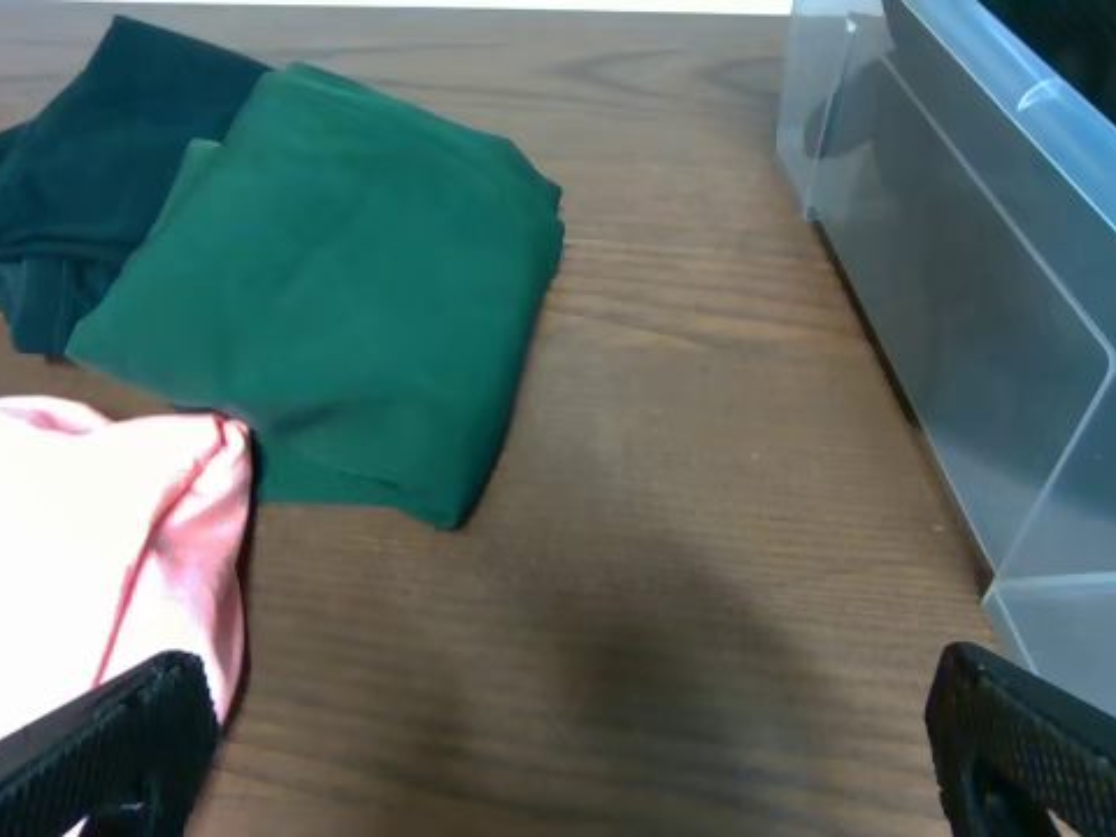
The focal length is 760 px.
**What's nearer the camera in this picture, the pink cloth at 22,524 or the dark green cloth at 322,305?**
The pink cloth.

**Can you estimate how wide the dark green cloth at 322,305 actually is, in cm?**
12.4 cm.

